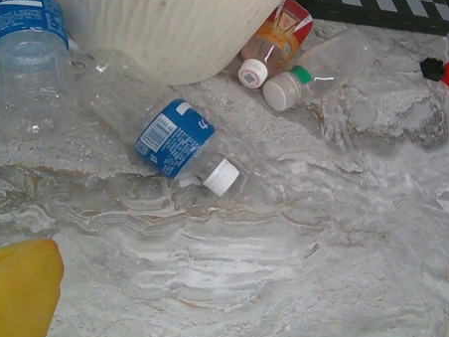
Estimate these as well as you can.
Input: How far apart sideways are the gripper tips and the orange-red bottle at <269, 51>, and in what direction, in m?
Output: right 0.018
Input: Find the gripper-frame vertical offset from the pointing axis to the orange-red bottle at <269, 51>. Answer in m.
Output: down 0.056
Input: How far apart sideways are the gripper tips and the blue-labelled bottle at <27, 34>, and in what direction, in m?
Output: left 0.185
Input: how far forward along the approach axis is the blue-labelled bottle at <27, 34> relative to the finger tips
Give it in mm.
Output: 242
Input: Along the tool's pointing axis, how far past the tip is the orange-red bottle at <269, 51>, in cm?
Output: 36.5
